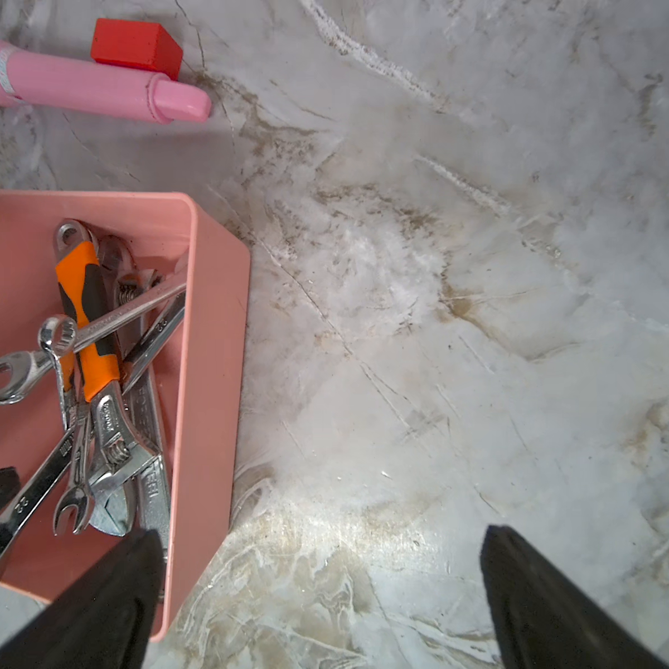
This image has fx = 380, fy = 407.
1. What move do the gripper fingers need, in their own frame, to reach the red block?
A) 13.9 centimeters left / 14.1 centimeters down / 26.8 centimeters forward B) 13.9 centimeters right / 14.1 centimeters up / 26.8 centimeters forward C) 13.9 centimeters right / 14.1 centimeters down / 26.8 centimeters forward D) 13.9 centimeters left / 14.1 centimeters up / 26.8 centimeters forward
D
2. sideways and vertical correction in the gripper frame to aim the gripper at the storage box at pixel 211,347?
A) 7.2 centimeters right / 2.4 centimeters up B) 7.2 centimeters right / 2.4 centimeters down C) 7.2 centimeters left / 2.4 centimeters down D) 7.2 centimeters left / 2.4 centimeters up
C
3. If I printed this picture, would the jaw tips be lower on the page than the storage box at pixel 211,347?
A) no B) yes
B
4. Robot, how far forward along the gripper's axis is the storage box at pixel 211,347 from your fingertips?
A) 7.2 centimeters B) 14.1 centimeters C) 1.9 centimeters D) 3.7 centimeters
B
